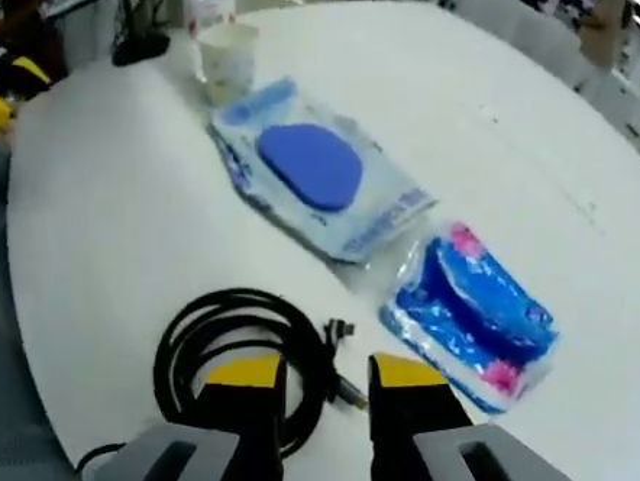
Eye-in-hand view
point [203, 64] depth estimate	10 inches
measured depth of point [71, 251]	8 inches
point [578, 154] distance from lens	15 inches
